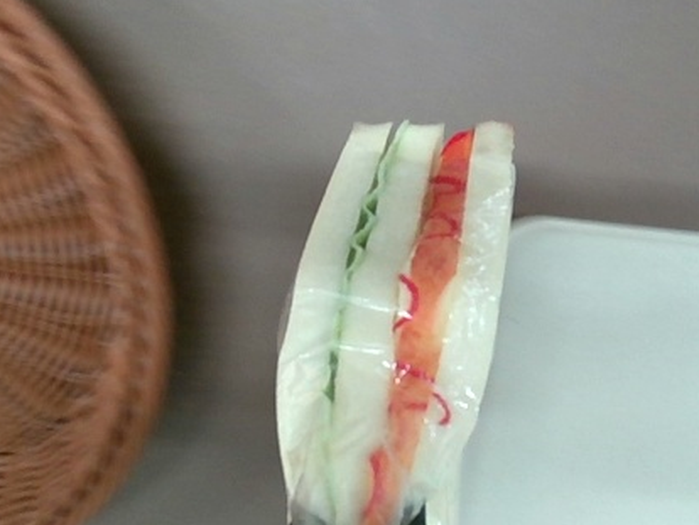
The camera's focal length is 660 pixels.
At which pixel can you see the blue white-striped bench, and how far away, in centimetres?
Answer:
I can't spot any blue white-striped bench.
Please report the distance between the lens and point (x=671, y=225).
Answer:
28.6 cm or so.
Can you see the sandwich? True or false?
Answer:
true
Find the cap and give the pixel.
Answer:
The camera can't see the cap from here.
